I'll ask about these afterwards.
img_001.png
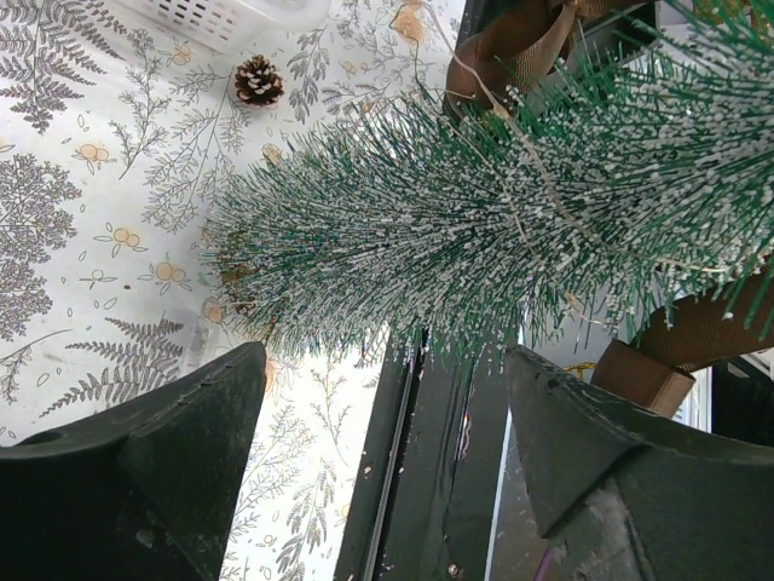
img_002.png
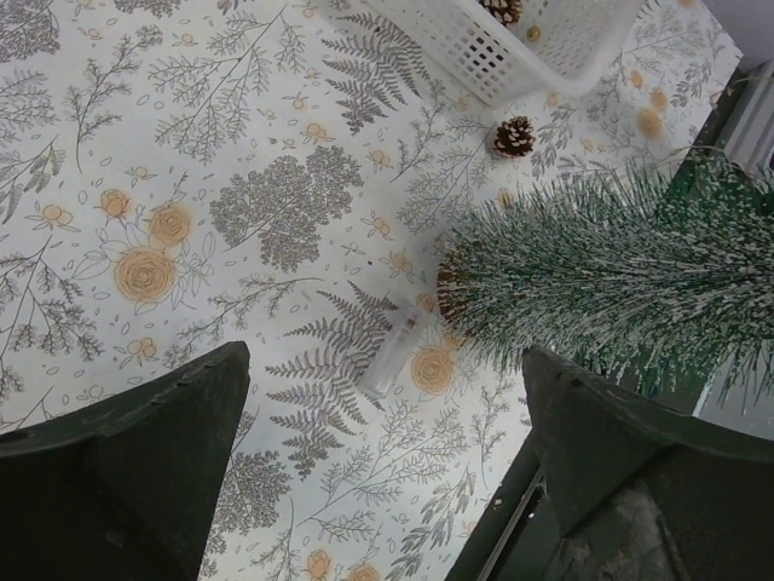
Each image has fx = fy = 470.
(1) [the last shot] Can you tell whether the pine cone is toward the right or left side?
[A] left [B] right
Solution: [B] right
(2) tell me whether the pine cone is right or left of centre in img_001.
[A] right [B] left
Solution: [B] left
